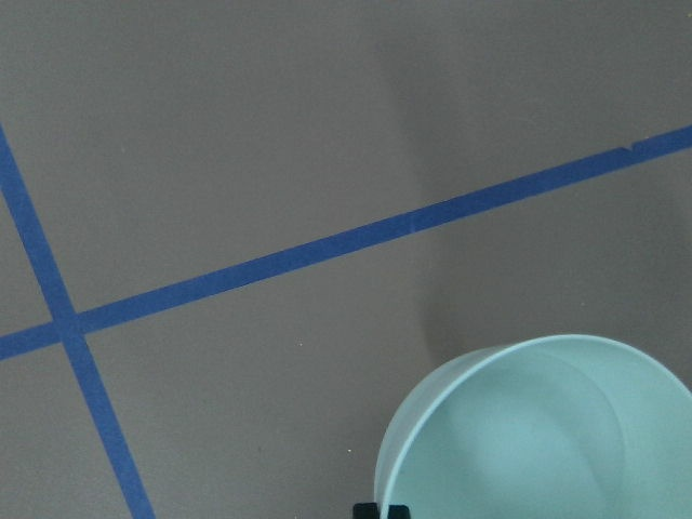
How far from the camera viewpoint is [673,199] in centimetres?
24.2

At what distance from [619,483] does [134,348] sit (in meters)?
0.217

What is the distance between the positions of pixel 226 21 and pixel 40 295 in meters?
0.144

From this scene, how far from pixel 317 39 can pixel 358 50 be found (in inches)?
0.72

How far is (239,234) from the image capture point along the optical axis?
0.738 feet

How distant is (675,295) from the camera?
24.9 centimetres

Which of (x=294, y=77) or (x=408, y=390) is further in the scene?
(x=408, y=390)

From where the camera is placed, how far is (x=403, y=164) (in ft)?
0.746

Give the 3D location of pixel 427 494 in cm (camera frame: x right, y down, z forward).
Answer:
(3.4, 9.8, 21.0)

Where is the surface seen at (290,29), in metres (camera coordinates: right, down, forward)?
(-0.024, -0.099, 0.215)

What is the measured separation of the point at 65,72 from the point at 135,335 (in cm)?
11.6

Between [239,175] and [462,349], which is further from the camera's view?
[462,349]

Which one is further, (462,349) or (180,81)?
(462,349)

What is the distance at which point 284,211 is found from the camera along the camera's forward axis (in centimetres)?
22.5

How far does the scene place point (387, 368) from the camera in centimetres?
24.1

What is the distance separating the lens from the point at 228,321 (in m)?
0.230

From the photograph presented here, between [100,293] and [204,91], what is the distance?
100mm

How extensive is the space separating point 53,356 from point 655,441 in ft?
0.848

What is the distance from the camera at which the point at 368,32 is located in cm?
21.8

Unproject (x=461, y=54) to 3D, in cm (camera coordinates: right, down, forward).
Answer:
(5.1, -9.2, 22.3)

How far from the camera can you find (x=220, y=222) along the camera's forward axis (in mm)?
224
